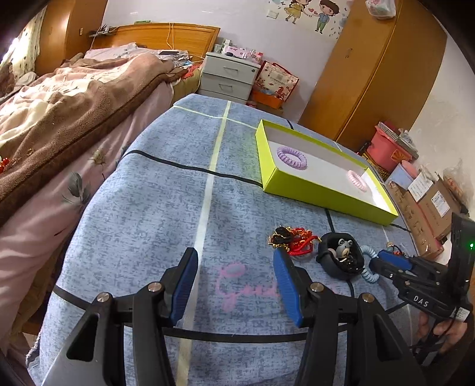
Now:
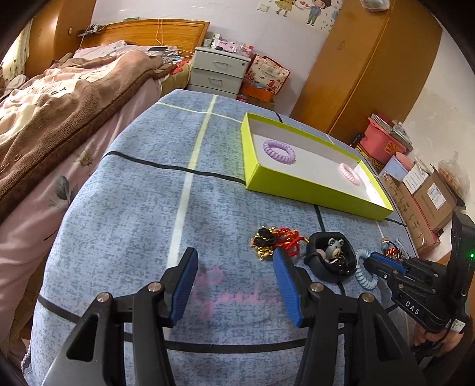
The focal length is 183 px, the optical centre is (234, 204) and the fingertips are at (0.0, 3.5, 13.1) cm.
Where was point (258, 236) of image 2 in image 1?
[276, 234]
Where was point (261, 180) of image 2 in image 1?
[278, 183]
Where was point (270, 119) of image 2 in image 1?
[282, 126]
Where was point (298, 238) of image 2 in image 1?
[312, 237]
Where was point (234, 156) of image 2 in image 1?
[250, 161]
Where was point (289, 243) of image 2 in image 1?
[304, 242]
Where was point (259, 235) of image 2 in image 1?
[277, 233]
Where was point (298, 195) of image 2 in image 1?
[311, 198]
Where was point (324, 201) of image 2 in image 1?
[334, 205]
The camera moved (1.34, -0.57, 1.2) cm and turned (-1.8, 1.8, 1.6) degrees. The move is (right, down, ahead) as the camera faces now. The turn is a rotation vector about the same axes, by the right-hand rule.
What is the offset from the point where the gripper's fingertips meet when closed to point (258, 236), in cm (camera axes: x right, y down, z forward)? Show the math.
Match in image 1: (276, 234)
Lens distortion: small
With the camera's turn undone = (276, 234) rotated by (1.8, -1.8, -1.6) degrees = (271, 227)
Shift in x = 271 - 258 = 13 px
Pixels from centre = 271 - 234 = 37 px
Depth = (focal length × move right - pixels from centre × move ahead) / shift = (183 × 1.34 - 37 × 1.2) / 13 = (245.22 - 44.4) / 13 = 200.82 / 13 = 15.4 cm
Right of the camera = (x - centre x) × depth / focal length = (258 - 234) × 15.4 / 183 = 2.0 cm
Down from the camera = (y - centre y) × depth / focal length = (236 - 204) × 15.4 / 183 = 2.7 cm
Offset = (right, down, depth) - fingertips = (2.0, 2.7, 15.4) - (0.0, 3.5, 13.1) = (2.0, -0.8, 2.3) cm
Between the fingers? no
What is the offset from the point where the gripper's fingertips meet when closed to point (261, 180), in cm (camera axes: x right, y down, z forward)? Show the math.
Match in image 1: (278, 183)
Lens distortion: too large to triangulate
Depth ≈ 18.3 cm
Right of the camera = (x - centre x) × depth / focal length = (261 - 234) × 18.3 / 183 = 2.7 cm
Down from the camera = (y - centre y) × depth / focal length = (180 - 204) × 18.3 / 183 = -2.4 cm
Offset = (right, down, depth) - fingertips = (2.7, -2.4, 18.3) - (0.0, 3.5, 13.1) = (2.7, -5.9, 5.2) cm
Between the fingers? no
